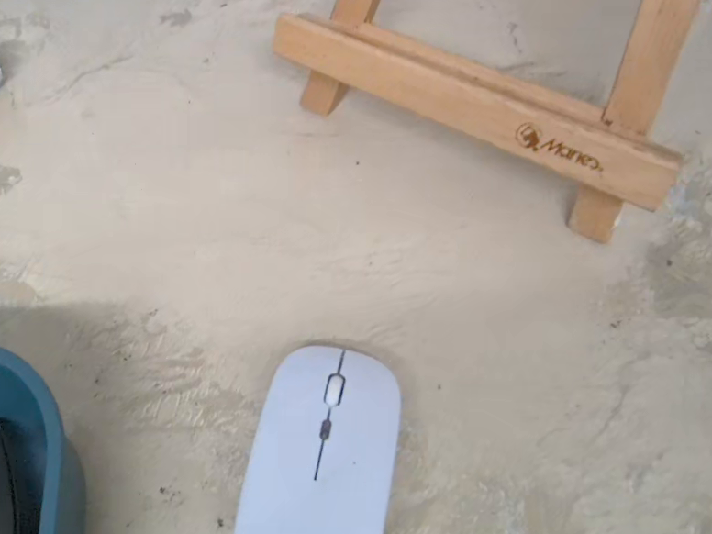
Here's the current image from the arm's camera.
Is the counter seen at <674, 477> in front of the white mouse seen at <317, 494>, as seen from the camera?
No.

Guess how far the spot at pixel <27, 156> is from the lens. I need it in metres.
Seen from the camera, the spot at pixel <27, 156> lies at a depth of 0.36 m.

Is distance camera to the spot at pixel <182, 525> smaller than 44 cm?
Yes.

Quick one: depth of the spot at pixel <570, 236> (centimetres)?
The range from the camera to the spot at pixel <570, 236> is 34 cm.

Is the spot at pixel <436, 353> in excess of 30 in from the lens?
No.

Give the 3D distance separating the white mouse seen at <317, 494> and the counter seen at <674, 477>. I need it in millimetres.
As the crow flies, the white mouse seen at <317, 494> to the counter seen at <674, 477> is 145 mm.

